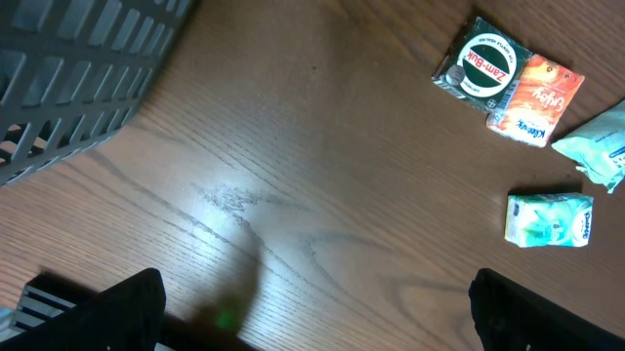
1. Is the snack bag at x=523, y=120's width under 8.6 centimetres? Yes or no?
Yes.
